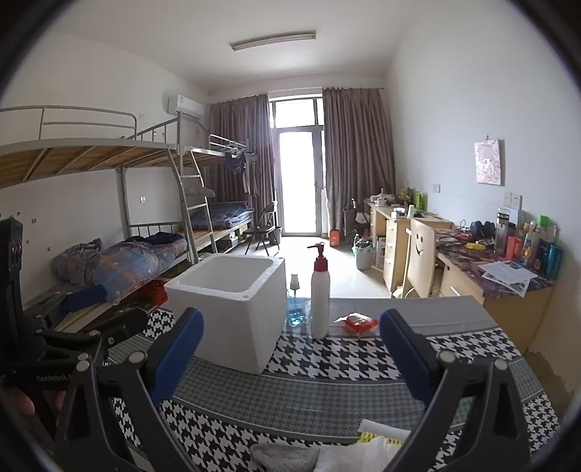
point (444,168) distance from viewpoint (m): 1.63
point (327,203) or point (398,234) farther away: point (327,203)
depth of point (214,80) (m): 3.02
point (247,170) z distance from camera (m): 3.44
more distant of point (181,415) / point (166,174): point (166,174)
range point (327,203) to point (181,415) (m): 3.76
